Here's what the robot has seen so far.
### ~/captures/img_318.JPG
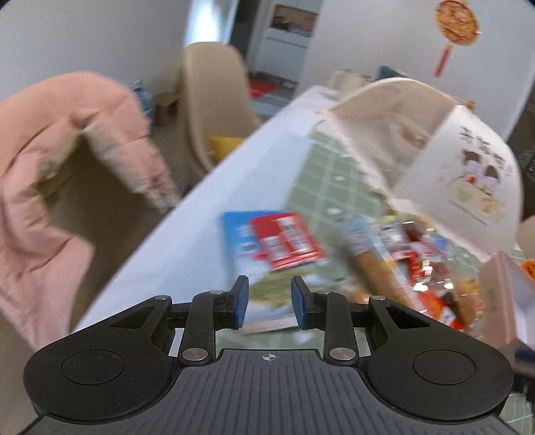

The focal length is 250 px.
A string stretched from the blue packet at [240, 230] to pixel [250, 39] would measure 3875 millimeters.
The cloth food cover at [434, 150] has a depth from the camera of 386 millimeters.
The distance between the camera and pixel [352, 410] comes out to 40 millimeters.
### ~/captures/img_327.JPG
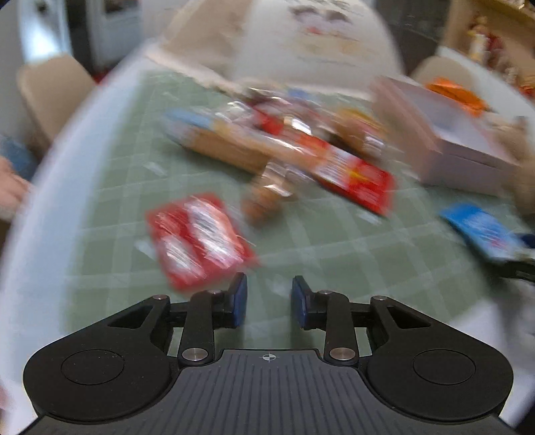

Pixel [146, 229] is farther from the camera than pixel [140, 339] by 130 millimeters.
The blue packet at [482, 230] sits 212 millimeters from the camera.
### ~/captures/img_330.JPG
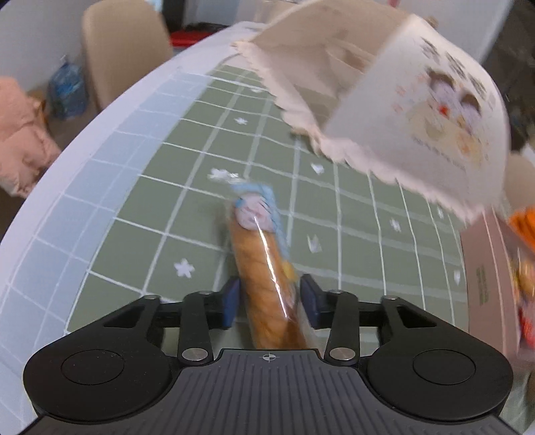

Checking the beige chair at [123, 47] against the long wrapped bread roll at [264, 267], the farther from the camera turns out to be the beige chair.
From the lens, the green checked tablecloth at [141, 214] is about 184 millimeters away.
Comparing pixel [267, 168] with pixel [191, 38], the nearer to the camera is pixel [267, 168].
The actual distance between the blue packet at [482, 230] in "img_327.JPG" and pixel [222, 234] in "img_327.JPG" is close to 284 millimeters.
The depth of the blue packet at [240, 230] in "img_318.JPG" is 275 millimeters.
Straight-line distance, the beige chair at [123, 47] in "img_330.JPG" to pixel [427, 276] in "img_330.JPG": 905 millimeters.
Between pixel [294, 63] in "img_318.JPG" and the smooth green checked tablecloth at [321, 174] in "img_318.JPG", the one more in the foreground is the smooth green checked tablecloth at [321, 174] in "img_318.JPG".
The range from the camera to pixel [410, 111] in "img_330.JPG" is 276 millimeters.
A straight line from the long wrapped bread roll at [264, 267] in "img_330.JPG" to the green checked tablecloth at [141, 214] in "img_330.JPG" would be 115 millimeters long.
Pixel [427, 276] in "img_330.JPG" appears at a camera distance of 222 millimeters.
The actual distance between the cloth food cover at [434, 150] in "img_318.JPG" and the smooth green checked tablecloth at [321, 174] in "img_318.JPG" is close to 235 millimeters.
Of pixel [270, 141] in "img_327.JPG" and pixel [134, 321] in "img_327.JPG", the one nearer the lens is pixel [134, 321] in "img_327.JPG".
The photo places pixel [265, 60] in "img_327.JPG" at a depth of 370 millimeters.
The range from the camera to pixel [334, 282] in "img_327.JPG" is 177 millimeters.
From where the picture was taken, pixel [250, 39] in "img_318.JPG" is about 3027 millimeters away.
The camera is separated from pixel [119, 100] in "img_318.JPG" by 379 millimeters.
